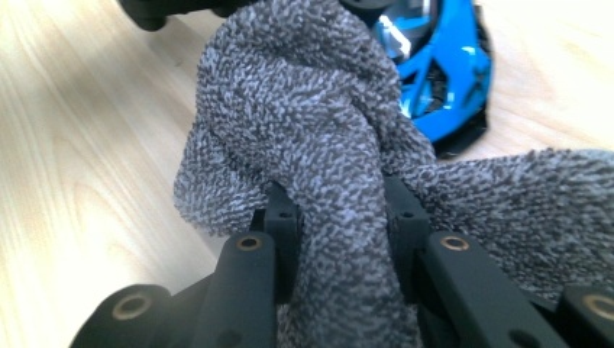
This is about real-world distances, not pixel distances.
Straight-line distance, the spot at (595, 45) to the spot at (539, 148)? Around 1.9 in, point to point.
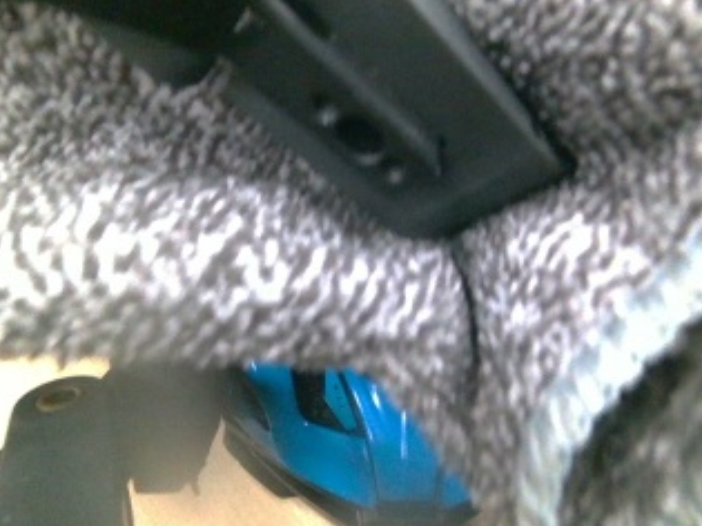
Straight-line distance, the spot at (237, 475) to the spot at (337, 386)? Around 1.3 in, point to point.
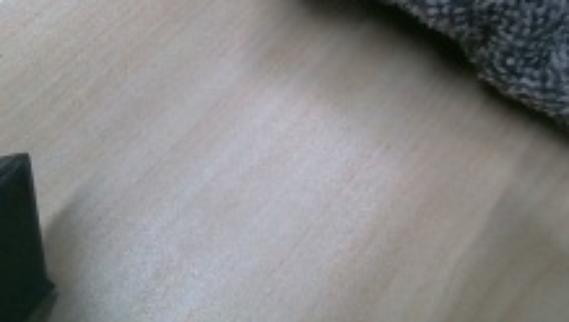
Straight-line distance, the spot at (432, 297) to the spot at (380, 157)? Around 1.1 in, point to point.
